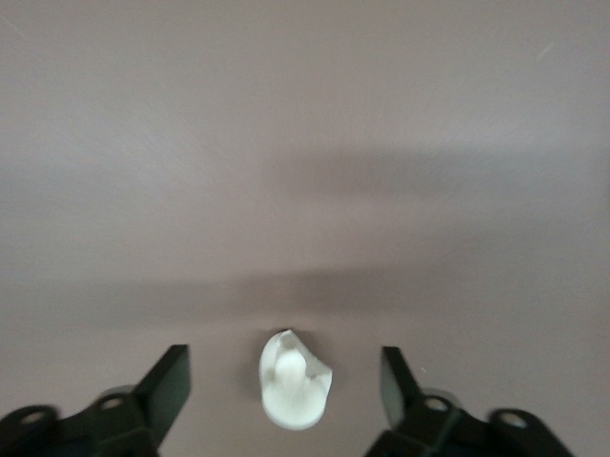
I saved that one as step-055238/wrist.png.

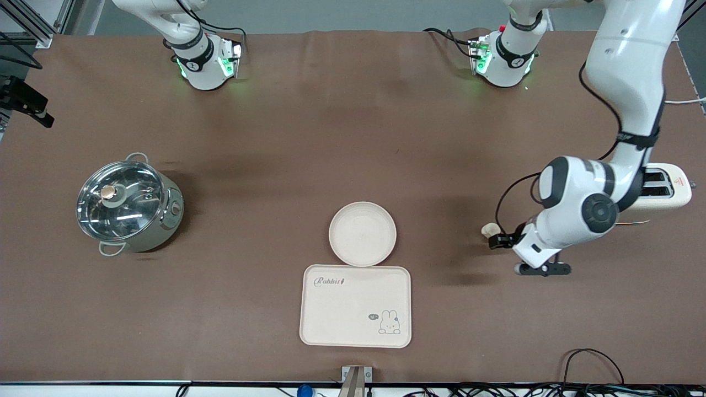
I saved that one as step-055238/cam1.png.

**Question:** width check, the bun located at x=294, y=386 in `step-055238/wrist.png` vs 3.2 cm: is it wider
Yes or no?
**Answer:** yes

